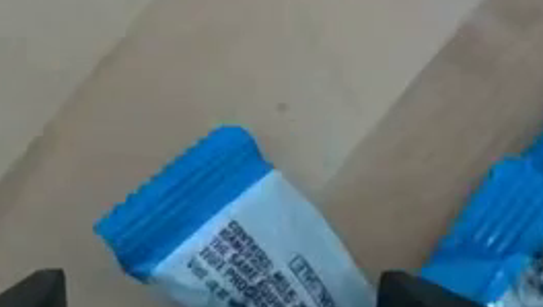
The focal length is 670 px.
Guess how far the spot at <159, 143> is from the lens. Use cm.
12.0 cm.
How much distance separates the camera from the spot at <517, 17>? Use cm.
12.7 cm.
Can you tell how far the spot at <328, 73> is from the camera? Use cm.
12.3 cm.
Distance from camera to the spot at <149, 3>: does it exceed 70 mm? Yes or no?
Yes.
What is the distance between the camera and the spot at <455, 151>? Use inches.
4.9 in.
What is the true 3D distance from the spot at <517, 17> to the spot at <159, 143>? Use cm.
6.7 cm.
